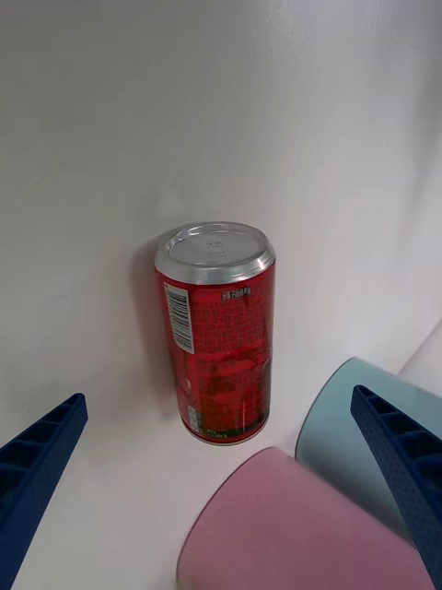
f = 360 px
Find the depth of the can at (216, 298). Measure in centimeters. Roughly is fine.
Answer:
14
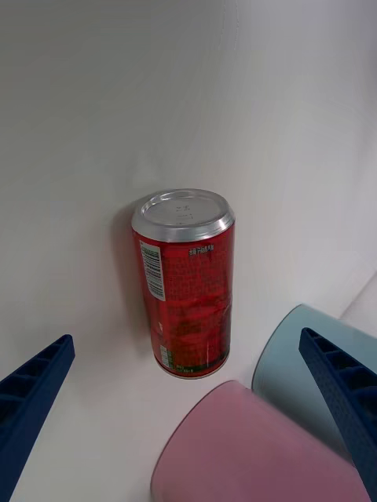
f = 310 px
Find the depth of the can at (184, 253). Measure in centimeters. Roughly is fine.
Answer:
14
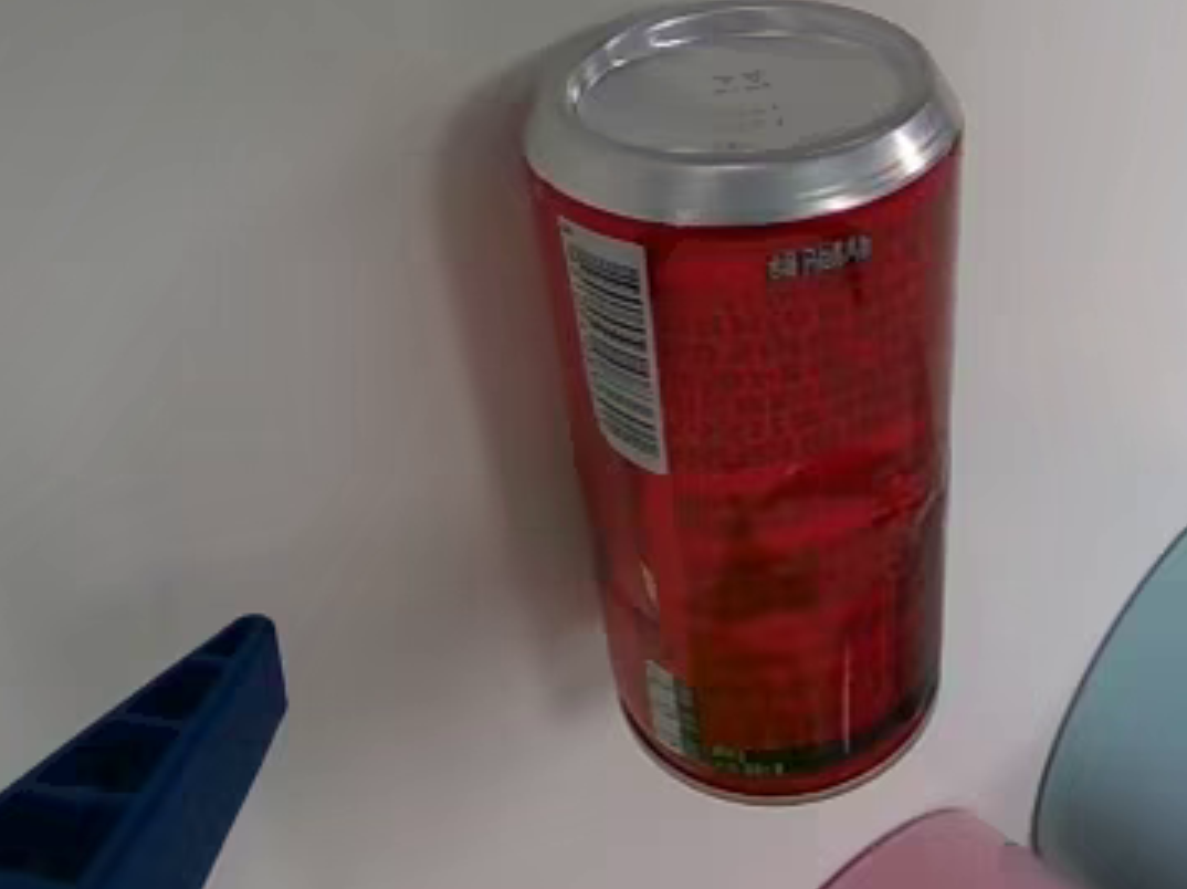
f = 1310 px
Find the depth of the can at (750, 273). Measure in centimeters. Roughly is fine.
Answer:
14
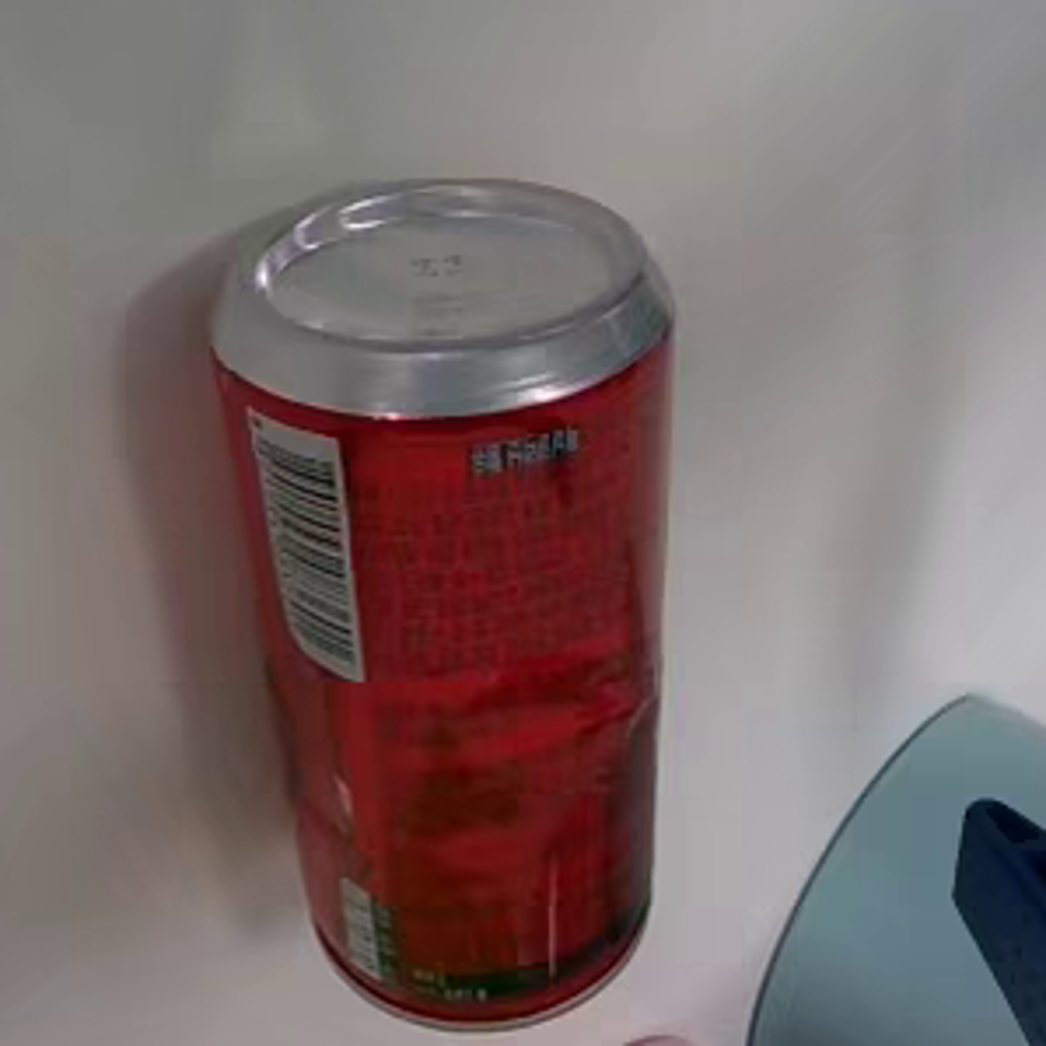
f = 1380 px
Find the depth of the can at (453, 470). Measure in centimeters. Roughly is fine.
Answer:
14
